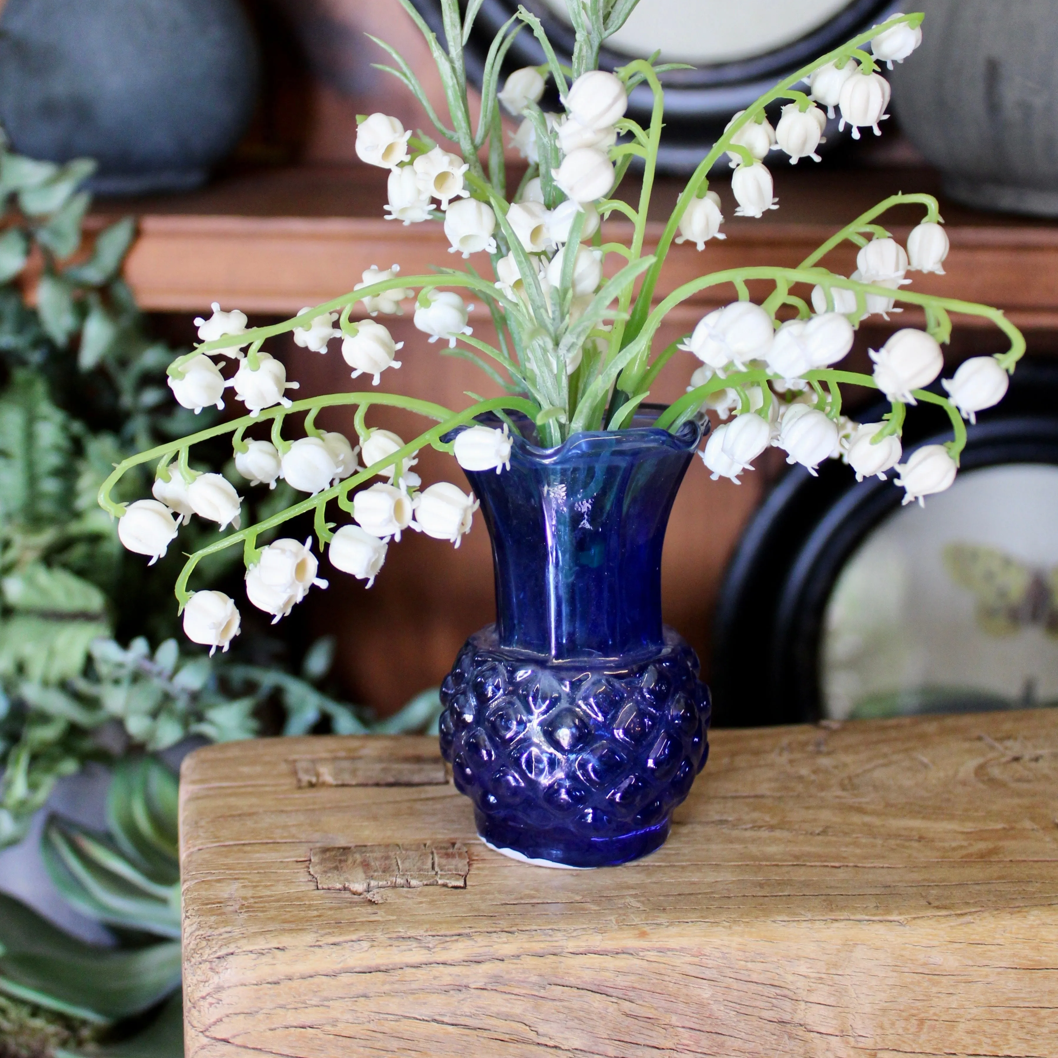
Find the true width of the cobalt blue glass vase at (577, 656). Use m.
0.08 metres
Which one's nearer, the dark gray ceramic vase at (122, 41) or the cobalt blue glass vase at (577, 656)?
The cobalt blue glass vase
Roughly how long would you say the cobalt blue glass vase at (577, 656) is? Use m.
0.15 metres
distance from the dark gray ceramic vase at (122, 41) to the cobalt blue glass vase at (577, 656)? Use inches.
14 inches
